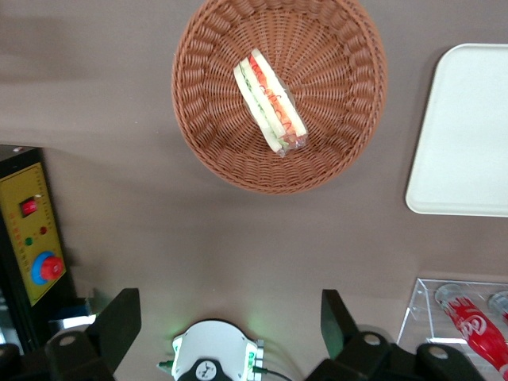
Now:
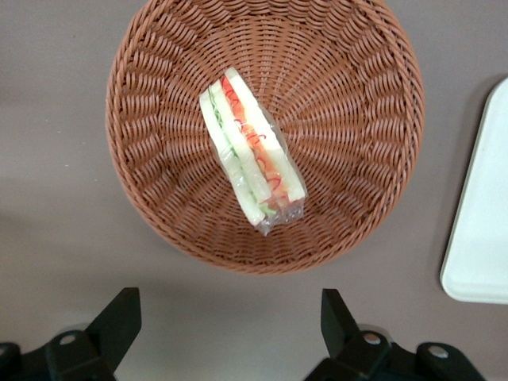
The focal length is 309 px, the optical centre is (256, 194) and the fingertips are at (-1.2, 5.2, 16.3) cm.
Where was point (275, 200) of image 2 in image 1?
[288, 136]
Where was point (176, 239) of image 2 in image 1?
[219, 170]
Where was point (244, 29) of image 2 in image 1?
[263, 20]
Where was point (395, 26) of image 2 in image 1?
[366, 18]
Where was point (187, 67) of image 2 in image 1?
[224, 48]
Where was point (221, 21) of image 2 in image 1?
[247, 14]
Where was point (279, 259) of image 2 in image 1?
[290, 183]
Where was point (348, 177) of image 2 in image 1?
[338, 124]
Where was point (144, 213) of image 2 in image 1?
[196, 153]
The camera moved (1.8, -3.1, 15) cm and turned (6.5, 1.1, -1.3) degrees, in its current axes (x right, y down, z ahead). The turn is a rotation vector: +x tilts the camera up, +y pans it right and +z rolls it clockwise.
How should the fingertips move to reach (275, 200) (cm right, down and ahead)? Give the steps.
In image 1: (288, 136)
Lens distortion: small
Without the rotation = (288, 136) rotated by (-6.5, -1.1, 1.3) degrees = (282, 172)
Shift in y = 172 − 200 = -28 px
Pixels from centre = 172 − 194 = -22 px
Depth = (focal length × move down − pixels from centre × move ahead) ÷ shift = (309 × (-3.1) − (-22) × 15) ÷ (-28) = (-957.9 − (-330)) ÷ (-28) = -627.9 ÷ (-28) = 22.4 cm
Right of the camera = (x − centre x) × depth ÷ focal length = (275 − 256) × 22.4 ÷ 309 = 1.4 cm
Down from the camera = (y − centre y) × depth ÷ focal length = (200 − 194) × 22.4 ÷ 309 = 0.4 cm
Offset = (right, down, depth) − fingertips = (1.4, 0.4, 22.4) − (-1.2, 5.2, 16.3) = (2.6, -4.8, 6.1) cm
Between the fingers? no
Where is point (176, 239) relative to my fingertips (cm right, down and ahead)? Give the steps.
In image 1: (219, 170)
Lens distortion: small
Without the rotation = (219, 170) rotated by (-6.5, -1.1, 1.3) degrees = (213, 204)
Shift in x = 213 − 176 = 37 px
Pixels from centre = 213 − 256 = -43 px
Depth = (focal length × move right − pixels from centre × move ahead) ÷ shift = (309 × 1.8 − (-43) × 15) ÷ 37 = (556.2 − (-645)) ÷ 37 = 1201.2 ÷ 37 = 32.5 cm
Right of the camera = (x − centre x) × depth ÷ focal length = (176 − 256) × 32.5 ÷ 309 = -8.4 cm
Down from the camera = (y − centre y) × depth ÷ focal length = (239 − 194) × 32.5 ÷ 309 = 4.7 cm
Offset = (right, down, depth) − fingertips = (-8.4, 4.7, 32.5) − (-1.2, 5.2, 16.3) = (-7.2, -0.5, 16.2) cm
Between the fingers? no
